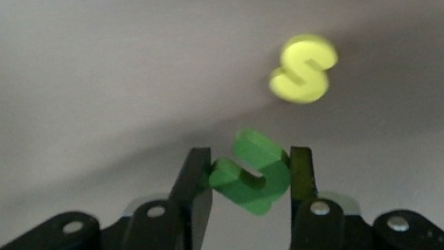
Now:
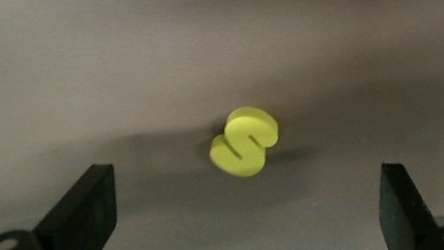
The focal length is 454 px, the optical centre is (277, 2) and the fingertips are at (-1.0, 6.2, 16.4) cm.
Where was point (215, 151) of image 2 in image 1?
[275, 83]
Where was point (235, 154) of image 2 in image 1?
[296, 82]
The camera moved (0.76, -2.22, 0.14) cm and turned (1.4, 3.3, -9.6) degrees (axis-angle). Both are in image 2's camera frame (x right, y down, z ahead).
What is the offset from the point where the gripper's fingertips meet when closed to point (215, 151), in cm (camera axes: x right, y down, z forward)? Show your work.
Match in image 1: (275, 83)
Lens distortion: small
Without the rotation = (275, 83) rotated by (-1.4, -3.3, 9.6) degrees = (234, 91)
Disparity in y = 91 − 151 = -60 px
Pixels from centre = 91 − 2 = 89 px
Depth = (focal length × move down − pixels from centre × move ahead) / disparity = (454 × (-2.22) − 89 × 0.14) / (-60) = (-1007.88 − 12.46) / (-60) = -1020.34 / (-60) = 17.0 cm
Right of the camera = (x − centre x) × depth / focal length = (215 − 277) × 17.0 / 454 = -2.3 cm
Down from the camera = (y − centre y) × depth / focal length = (151 − 2) × 17.0 / 454 = 5.6 cm
Offset = (right, down, depth) − fingertips = (-2.3, 5.6, 17.0) − (-1.0, 6.2, 16.4) = (-1.3, -0.6, 0.6) cm
Between the fingers? maybe
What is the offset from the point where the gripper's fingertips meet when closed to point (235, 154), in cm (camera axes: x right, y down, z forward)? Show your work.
Match in image 1: (296, 82)
Lens distortion: small
Without the rotation = (296, 82) rotated by (-1.4, -3.3, 9.6) degrees = (255, 93)
Disparity in y = 93 − 154 = -61 px
Pixels from centre = 93 − 2 = 91 px
Depth = (focal length × move down − pixels from centre × move ahead) / disparity = (454 × (-2.22) − 91 × 0.14) / (-61) = (-1007.88 − 12.74) / (-61) = -1020.62 / (-61) = 16.7 cm
Right of the camera = (x − centre x) × depth / focal length = (235 − 277) × 16.7 / 454 = -1.5 cm
Down from the camera = (y − centre y) × depth / focal length = (154 − 2) × 16.7 / 454 = 5.6 cm
Offset = (right, down, depth) − fingertips = (-1.5, 5.6, 16.7) − (-1.0, 6.2, 16.4) = (-0.5, -0.6, 0.3) cm
Between the fingers? yes
